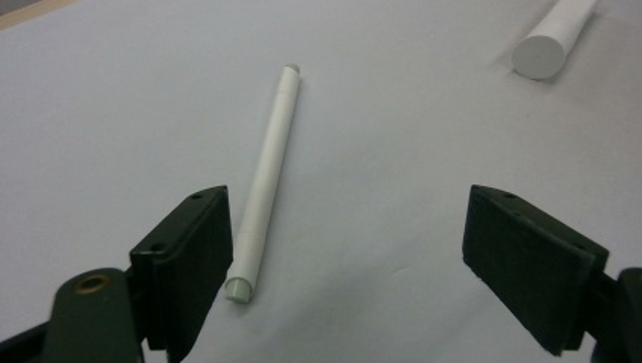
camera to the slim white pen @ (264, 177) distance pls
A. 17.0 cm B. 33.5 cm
A. 17.0 cm
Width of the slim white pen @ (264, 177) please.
1.3 cm
